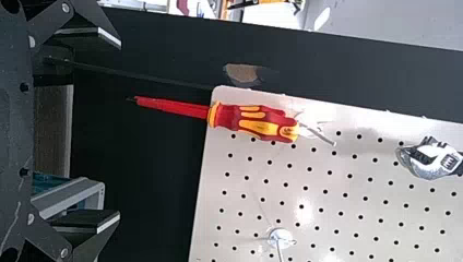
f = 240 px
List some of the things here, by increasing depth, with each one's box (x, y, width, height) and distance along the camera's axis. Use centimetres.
- red and yellow screwdriver: [128, 96, 173, 47]; 25.2 cm
- white perforated board: [190, 86, 273, 176]; 34.2 cm
- white hook: [269, 228, 28, 34]; 35.5 cm

